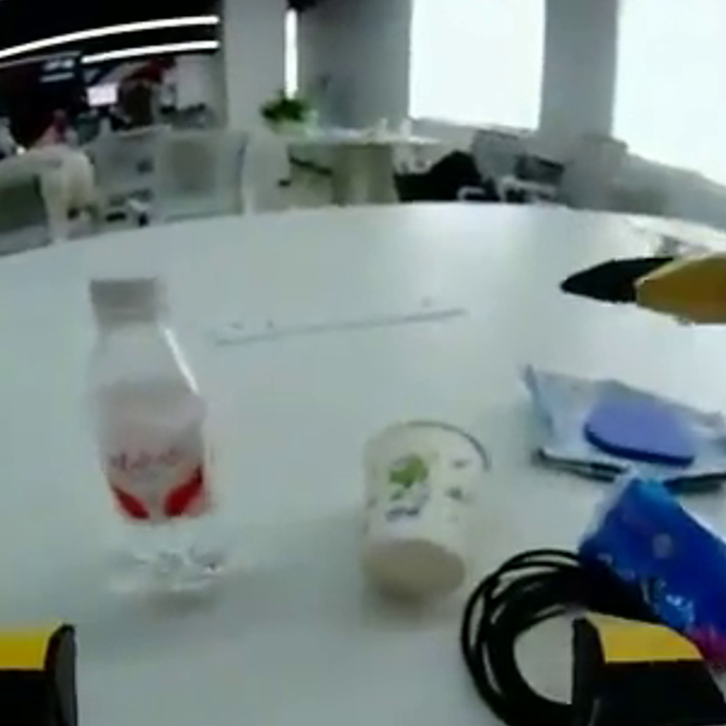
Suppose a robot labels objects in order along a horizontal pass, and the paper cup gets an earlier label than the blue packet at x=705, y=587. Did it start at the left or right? left
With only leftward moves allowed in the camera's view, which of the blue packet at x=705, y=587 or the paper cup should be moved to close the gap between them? the blue packet
